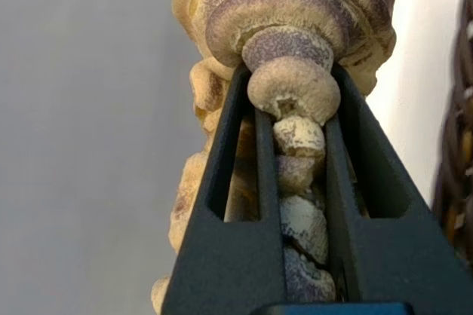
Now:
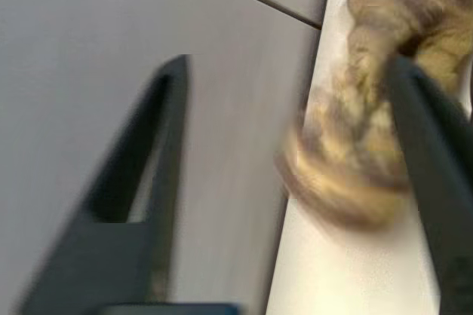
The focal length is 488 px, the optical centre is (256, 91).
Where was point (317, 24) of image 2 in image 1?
hidden
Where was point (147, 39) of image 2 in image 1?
[156, 19]
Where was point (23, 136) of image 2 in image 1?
[40, 109]
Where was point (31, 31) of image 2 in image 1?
[47, 10]
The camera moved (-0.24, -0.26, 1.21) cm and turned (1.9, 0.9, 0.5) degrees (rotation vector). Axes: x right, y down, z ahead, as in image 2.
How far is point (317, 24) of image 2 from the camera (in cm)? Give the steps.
Match in image 1: hidden, so can't triangulate
Depth ≈ 30.5 cm
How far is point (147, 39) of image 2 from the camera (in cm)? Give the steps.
Match in image 1: (156, 19)
Lens distortion: small
Corrected for the turn = (156, 19) rotated by (-1.9, -0.9, -0.5) degrees = (148, 36)
Parallax in y = 36 − 39 = -3 px, too small to triangulate
Depth ≈ 23.1 cm
